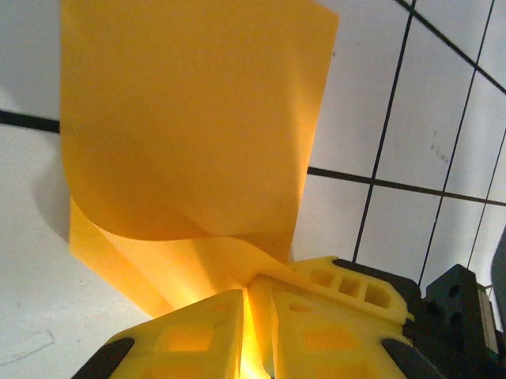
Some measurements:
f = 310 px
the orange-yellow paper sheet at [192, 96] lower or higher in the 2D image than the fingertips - higher
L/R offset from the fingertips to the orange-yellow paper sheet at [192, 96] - left: 23mm
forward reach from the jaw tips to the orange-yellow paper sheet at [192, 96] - 48mm
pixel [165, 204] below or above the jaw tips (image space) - above
